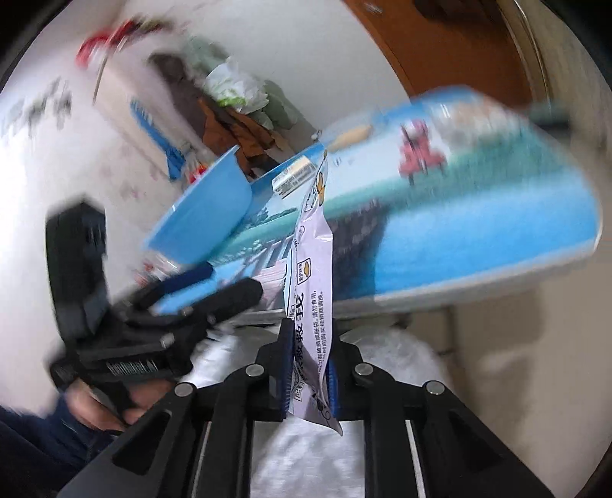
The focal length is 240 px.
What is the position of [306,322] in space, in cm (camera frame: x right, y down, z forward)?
(0.0, 2.8, 10.9)

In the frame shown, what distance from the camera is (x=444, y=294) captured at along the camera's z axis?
0.344 feet

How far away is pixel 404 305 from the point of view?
0.117 metres

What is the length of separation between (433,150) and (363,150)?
10.5cm

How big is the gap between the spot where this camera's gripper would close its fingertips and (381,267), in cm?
5.8

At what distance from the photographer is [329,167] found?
0.293m

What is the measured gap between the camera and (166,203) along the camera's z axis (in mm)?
1303

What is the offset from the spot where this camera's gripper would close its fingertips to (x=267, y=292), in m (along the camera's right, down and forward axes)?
(-0.034, -0.012, 0.064)

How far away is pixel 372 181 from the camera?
211 mm

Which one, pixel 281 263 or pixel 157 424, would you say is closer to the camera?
pixel 157 424

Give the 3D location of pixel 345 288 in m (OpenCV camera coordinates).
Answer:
(0.025, 0.016, 0.148)

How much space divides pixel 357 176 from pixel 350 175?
0.011m

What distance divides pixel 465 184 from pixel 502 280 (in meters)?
0.087

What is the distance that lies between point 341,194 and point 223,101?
3.820 ft

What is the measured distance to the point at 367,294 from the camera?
0.442ft

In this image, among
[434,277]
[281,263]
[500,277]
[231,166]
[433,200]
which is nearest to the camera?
[500,277]

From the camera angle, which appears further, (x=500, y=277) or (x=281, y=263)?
(x=281, y=263)

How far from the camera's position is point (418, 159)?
0.626 feet

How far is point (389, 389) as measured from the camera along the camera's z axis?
0.208 feet

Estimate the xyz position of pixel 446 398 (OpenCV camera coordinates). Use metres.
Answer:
(0.045, 0.043, 0.056)

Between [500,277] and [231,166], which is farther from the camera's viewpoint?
[231,166]

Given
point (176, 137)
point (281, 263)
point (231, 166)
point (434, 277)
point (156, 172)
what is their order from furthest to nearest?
point (156, 172), point (176, 137), point (231, 166), point (281, 263), point (434, 277)

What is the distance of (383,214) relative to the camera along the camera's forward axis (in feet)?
0.567

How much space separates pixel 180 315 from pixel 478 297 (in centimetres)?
15.5

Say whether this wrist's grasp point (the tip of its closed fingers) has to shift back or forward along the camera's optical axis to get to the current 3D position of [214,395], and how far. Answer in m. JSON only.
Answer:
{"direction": "back", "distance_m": 0.064}

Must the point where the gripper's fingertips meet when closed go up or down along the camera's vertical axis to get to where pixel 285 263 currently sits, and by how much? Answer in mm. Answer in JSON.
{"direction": "up", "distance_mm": 36}

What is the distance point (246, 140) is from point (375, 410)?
129.2cm
